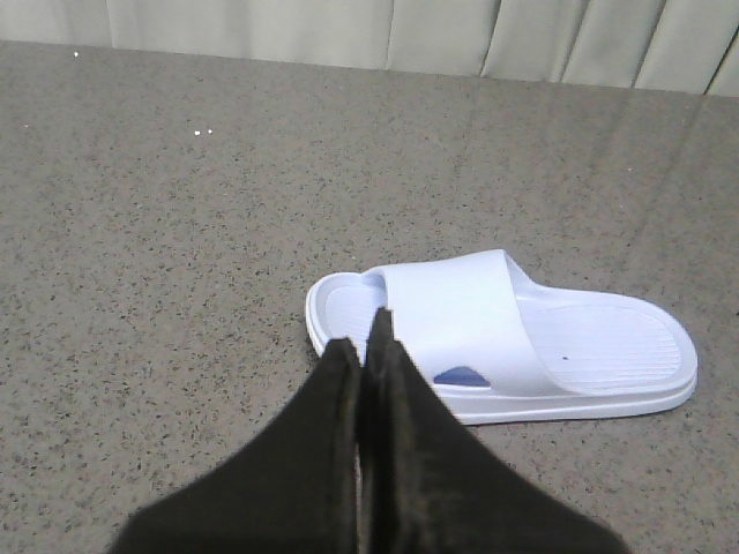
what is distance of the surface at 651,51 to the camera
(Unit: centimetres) about 69.3 cm
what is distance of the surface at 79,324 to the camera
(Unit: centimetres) about 35.0 cm
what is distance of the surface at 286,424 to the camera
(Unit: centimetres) about 8.4 cm
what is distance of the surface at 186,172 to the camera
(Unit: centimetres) about 48.6 cm
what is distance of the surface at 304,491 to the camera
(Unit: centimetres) about 6.4 cm
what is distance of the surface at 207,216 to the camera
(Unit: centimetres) about 44.3 cm
